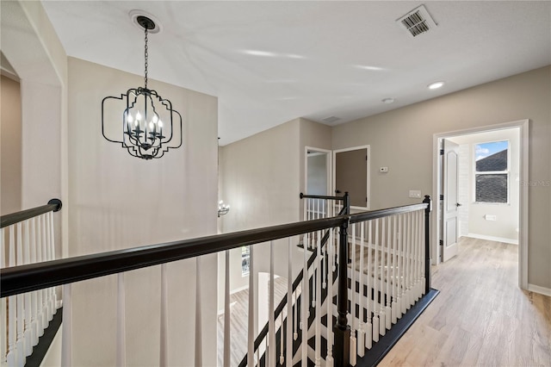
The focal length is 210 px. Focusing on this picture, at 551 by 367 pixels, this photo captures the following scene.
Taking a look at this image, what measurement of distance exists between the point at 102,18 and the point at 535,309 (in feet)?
15.8

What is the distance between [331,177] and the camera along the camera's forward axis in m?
4.78

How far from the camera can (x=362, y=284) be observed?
1760 mm

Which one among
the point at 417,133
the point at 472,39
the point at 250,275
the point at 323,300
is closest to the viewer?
the point at 250,275

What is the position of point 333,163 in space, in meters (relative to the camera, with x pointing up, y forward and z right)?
(0.46, 4.85, 1.31)

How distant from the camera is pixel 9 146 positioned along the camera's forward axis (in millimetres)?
2676

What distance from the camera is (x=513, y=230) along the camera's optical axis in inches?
180

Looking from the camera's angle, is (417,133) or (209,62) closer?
(209,62)

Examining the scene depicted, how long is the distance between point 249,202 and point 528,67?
5192 millimetres

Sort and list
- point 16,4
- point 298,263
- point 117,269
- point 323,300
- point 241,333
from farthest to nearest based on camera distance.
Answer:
point 241,333
point 298,263
point 323,300
point 16,4
point 117,269

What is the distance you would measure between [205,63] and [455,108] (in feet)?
11.6

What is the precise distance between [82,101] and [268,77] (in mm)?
2081

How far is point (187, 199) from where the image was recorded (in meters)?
3.00

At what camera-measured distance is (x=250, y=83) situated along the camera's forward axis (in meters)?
2.86

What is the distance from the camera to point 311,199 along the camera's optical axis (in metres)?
4.22

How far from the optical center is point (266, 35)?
1953 millimetres

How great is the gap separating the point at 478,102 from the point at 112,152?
479cm

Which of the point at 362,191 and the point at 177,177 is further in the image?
the point at 362,191

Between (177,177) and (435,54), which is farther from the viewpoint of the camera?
(177,177)

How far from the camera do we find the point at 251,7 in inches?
64.8

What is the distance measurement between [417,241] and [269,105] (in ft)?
9.33

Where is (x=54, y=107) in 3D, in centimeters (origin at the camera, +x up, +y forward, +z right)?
(73, 205, -211)

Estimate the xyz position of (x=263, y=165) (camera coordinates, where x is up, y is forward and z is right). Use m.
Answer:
(0.42, 5.13, -0.28)
